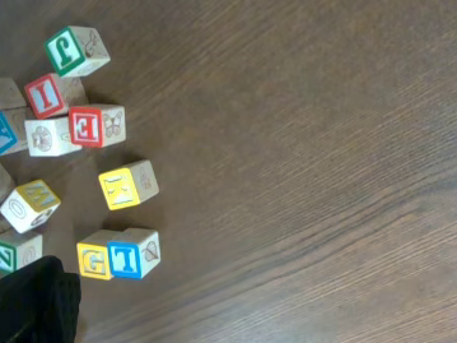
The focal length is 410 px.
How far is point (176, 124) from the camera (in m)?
0.338
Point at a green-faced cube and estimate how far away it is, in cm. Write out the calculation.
Location: (75, 49)
Edges: (51, 63), (100, 39)
Apparent size = √((100 - 51)² + (63 - 39)²) = 55 px
Real size ≈ 4.2 cm
Distance = focal length · real size / apparent size = 410 · 4.2 / 55 = 31.3 cm
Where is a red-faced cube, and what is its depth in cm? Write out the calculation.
Location: (98, 119)
Edges: (97, 105), (97, 147)
Apparent size = 147 - 105 = 42 px
Real size ≈ 3.3 cm
Distance = focal length · real size / apparent size = 410 · 3.3 / 42 = 32.2 cm
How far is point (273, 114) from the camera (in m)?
0.314
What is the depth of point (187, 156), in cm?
34.0
